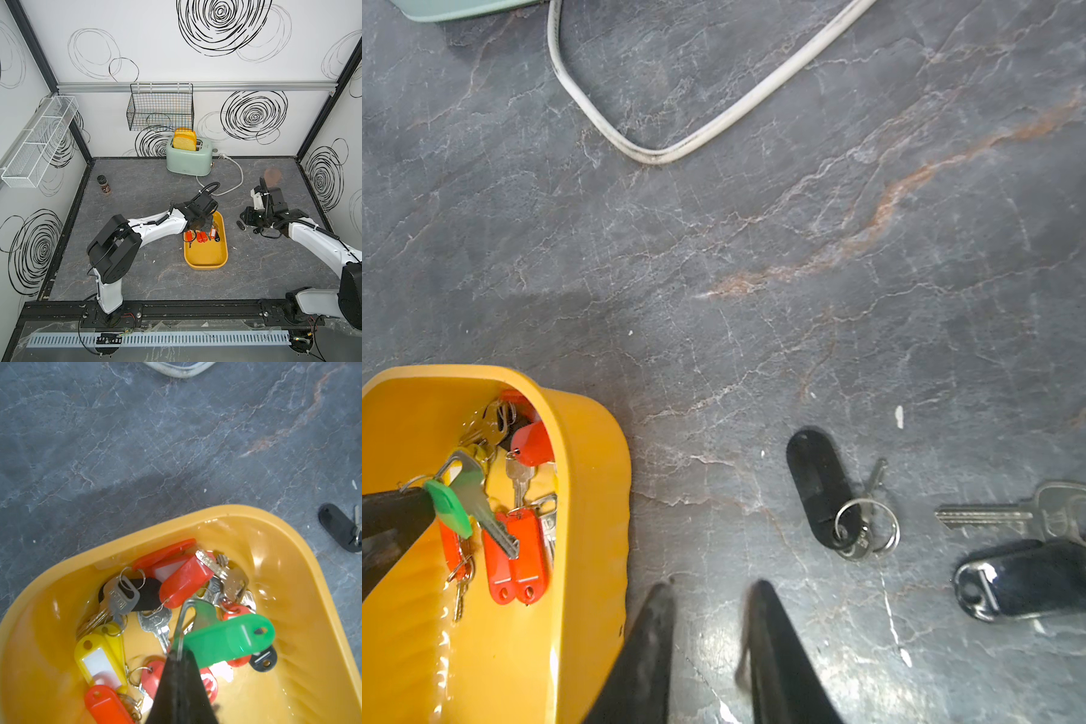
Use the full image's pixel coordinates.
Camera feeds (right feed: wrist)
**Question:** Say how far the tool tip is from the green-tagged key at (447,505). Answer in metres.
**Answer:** That's about 0.159 metres.

